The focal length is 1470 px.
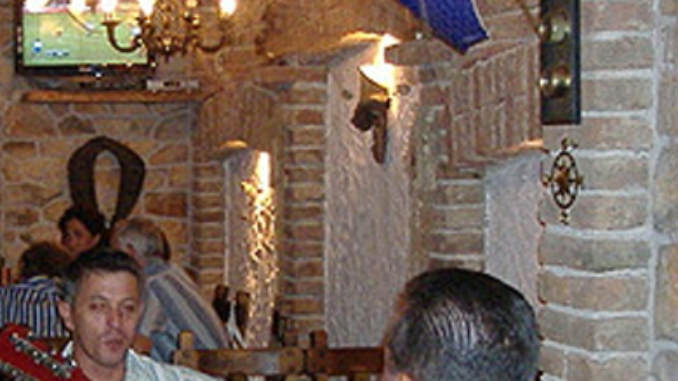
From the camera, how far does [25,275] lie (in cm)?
674

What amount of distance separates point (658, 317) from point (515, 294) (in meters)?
1.66

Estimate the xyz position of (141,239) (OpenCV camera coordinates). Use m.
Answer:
(-0.85, 0.21, 6.34)

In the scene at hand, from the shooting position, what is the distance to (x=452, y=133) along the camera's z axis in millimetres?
4877

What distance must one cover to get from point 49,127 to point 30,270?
299 centimetres

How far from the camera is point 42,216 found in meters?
9.61

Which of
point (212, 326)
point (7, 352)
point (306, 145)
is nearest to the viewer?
point (7, 352)

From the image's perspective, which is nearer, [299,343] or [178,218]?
[299,343]

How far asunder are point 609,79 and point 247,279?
16.8ft

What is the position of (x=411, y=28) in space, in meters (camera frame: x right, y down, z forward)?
(0.26, -0.59, 5.47)

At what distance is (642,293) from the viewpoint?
3670 millimetres

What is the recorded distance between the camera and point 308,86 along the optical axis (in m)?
7.12

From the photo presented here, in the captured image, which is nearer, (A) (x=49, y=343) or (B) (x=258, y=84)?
(A) (x=49, y=343)

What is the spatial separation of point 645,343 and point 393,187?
8.31 ft

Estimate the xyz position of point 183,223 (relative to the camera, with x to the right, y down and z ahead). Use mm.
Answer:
(-1042, 220, 9848)

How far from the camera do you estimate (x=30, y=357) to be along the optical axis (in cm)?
319

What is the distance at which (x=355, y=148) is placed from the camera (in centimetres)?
674

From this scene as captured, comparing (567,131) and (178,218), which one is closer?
(567,131)

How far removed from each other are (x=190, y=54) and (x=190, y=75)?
63 cm

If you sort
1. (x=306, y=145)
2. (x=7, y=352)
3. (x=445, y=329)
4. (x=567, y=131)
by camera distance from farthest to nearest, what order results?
(x=306, y=145) → (x=567, y=131) → (x=7, y=352) → (x=445, y=329)

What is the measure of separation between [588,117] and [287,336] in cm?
326

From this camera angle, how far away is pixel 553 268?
3.88 meters

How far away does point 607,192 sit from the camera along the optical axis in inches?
144
